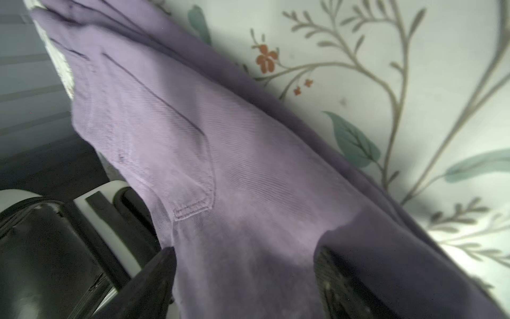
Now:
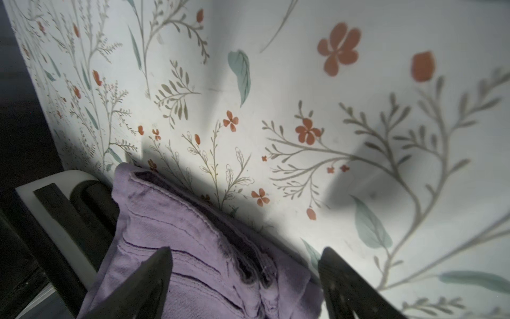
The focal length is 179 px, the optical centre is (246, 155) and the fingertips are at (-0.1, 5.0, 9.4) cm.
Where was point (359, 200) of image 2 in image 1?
[332, 113]
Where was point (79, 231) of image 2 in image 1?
[120, 227]
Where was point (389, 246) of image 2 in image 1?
[378, 158]
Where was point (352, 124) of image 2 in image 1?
[300, 29]
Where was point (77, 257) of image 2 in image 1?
[121, 250]
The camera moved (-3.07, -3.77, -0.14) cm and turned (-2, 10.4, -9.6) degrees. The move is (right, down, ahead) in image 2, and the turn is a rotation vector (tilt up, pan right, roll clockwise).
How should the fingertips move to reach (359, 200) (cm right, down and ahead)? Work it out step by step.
Same point in image 1: (332, 113)
Lens distortion: small
Corrected for the turn = (332, 113) rotated by (2, -10.4, 9.6) degrees = (301, 121)
Parallax in y = 121 − 200 = -79 px
Pixels from centre = 121 − 155 = -34 px
Depth = (focal length × move down − pixels from centre × move ahead) / parallax = (179 × (-3.77) − (-34) × (-0.14)) / (-79) = (-674.83 − 4.76) / (-79) = -679.59 / (-79) = 8.6 cm
Right of the camera ≈ 5.5 cm
Down from the camera ≈ 2.0 cm
Offset = (right, down, depth) − fingertips = (5.5, 2.0, 8.6) − (-0.1, 5.0, 9.4) = (5.6, -3.0, -0.8) cm
Would the fingertips close on that exact spot? no
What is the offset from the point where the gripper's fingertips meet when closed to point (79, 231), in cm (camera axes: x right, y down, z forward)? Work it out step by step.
Same point in image 1: (120, 227)
Lens distortion: small
Corrected for the turn = (120, 227) rotated by (2, -10.4, 9.6) degrees = (54, 203)
Parallax in y = 203 − 231 = -28 px
Pixels from centre = 203 − 155 = 48 px
Depth = (focal length × move down − pixels from centre × move ahead) / parallax = (179 × (-3.77) − 48 × (-0.14)) / (-28) = (-674.83 − (-6.72)) / (-28) = -668.11 / (-28) = 23.9 cm
Right of the camera ≈ -22.3 cm
Down from the camera ≈ 9.5 cm
Offset = (right, down, depth) − fingertips = (-22.3, 9.5, 23.9) − (-0.1, 5.0, 9.4) = (-22.2, 4.5, 14.5) cm
Would the fingertips close on that exact spot? no
